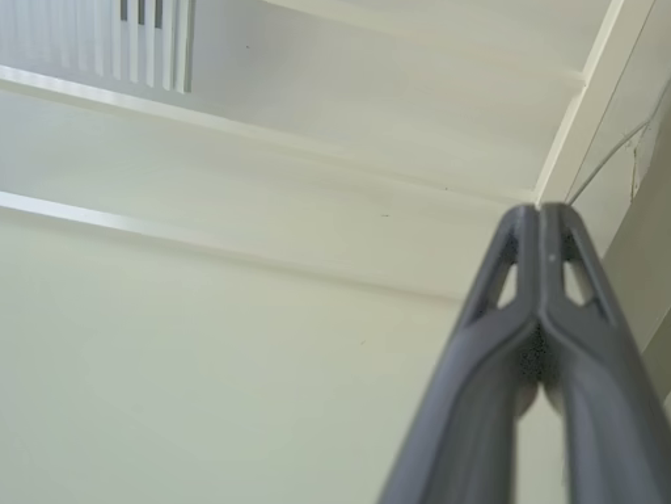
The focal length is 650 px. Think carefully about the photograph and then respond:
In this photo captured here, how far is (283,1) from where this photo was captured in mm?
731

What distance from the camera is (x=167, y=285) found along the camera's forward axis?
3.438 ft

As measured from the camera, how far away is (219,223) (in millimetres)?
1050

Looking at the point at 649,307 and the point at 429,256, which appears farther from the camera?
the point at 429,256

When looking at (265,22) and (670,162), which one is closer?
(670,162)

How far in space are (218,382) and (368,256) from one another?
0.28 m

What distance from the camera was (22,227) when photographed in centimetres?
106.0

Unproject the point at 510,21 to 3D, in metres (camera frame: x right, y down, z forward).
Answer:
(0.263, -0.357, 0.942)

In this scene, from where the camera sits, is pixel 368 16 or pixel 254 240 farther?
pixel 254 240

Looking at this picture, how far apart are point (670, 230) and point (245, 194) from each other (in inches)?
25.11

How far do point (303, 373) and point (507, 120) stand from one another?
509mm

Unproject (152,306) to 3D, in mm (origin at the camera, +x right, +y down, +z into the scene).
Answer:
(-254, 75, 1045)

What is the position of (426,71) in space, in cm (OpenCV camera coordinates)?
(13.8, -28.5, 100.2)

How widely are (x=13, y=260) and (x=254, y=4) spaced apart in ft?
1.64

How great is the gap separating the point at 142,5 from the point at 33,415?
0.59 metres

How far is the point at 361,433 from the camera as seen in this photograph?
1024mm

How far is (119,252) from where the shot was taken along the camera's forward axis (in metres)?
1.05

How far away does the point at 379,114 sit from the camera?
105.6cm

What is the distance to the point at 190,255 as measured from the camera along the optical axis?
1.05m

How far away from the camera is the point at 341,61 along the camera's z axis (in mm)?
1014

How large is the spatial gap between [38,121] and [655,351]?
952 millimetres
